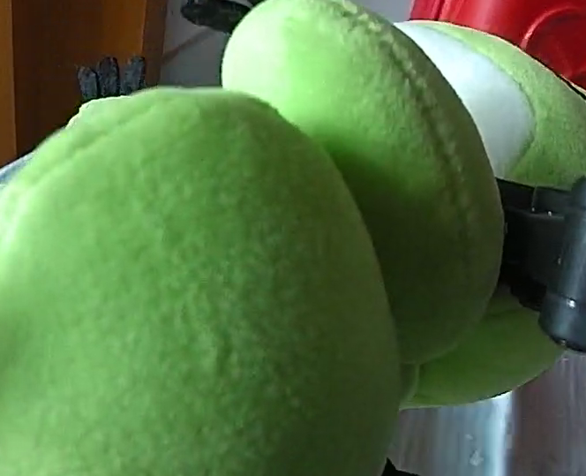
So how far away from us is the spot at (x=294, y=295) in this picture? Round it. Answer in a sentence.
From where the picture was taken, the spot at (x=294, y=295) is about 6 cm away.
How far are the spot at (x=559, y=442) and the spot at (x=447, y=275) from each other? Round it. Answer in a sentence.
Measured in 3D, the distance from the spot at (x=559, y=442) to the spot at (x=447, y=275) is 29 cm.
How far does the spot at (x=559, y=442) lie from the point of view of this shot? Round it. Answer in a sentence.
The photo places the spot at (x=559, y=442) at a depth of 30 cm.
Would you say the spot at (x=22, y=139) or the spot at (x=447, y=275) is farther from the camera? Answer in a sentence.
Comparing the spot at (x=447, y=275) and the spot at (x=22, y=139), the more distant object is the spot at (x=22, y=139).
